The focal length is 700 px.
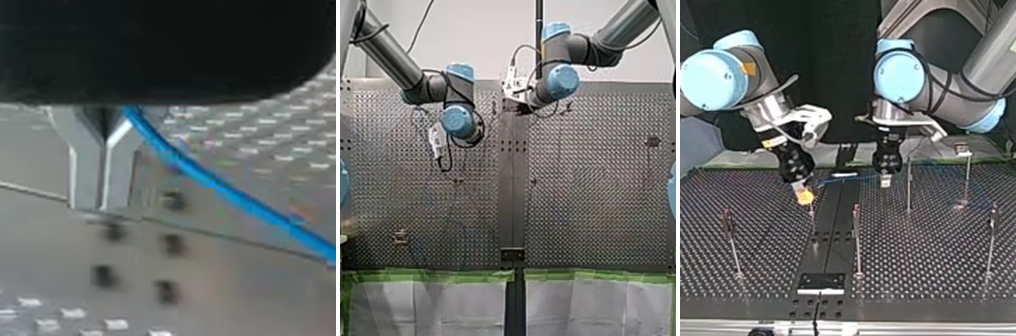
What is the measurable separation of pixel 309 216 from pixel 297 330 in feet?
0.25

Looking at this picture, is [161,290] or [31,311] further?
[161,290]

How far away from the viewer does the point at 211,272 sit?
35.6 centimetres

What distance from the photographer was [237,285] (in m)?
0.35

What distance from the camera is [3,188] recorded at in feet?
1.20

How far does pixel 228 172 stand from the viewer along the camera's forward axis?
1.348ft

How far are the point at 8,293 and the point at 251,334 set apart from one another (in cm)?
11.3

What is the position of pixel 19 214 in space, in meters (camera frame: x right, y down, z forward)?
(-0.076, 0.024, 0.356)

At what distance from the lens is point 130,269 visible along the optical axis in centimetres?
34.6

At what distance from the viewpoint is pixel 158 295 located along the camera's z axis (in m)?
0.34

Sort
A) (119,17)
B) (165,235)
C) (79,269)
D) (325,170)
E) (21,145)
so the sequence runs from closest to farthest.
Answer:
1. (119,17)
2. (79,269)
3. (165,235)
4. (21,145)
5. (325,170)

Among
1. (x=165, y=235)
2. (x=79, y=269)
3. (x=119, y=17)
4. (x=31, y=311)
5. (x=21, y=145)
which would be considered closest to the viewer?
(x=119, y=17)

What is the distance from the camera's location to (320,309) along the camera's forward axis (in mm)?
354

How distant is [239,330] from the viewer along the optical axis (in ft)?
1.10

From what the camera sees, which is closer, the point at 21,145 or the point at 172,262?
the point at 172,262

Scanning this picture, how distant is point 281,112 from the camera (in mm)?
460

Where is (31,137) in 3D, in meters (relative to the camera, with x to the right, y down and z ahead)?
(-0.078, -0.017, 0.399)

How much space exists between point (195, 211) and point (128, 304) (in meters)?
0.07

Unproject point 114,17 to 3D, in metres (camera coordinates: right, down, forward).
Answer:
(-0.006, -0.017, 0.080)

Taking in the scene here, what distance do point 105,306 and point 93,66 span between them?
0.25 meters

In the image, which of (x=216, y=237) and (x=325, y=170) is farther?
(x=325, y=170)

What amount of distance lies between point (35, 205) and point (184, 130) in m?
0.11

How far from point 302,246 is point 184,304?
77mm
